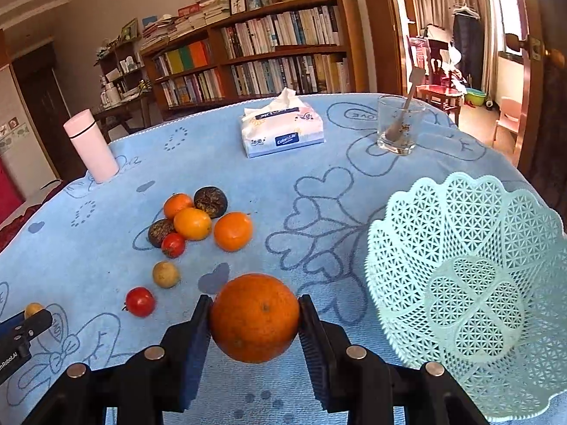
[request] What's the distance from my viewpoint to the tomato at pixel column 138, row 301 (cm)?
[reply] 22.5 cm
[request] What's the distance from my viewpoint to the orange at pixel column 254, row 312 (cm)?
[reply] 9.9 cm
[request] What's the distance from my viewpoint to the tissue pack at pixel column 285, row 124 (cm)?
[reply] 37.7 cm
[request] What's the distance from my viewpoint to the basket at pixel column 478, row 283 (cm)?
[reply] 16.5 cm
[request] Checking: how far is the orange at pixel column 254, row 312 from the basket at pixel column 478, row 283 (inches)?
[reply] 8.1 in
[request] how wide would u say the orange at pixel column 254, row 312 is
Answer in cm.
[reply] 3.6 cm
